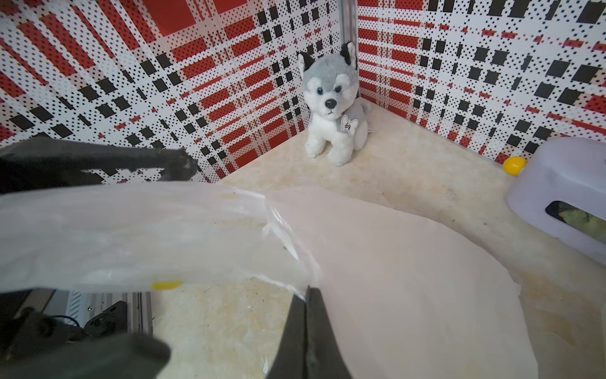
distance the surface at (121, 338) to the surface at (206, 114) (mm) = 544
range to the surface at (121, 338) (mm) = 65
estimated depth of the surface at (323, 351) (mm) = 62
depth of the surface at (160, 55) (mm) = 421
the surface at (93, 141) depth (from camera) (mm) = 435
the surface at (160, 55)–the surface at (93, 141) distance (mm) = 216
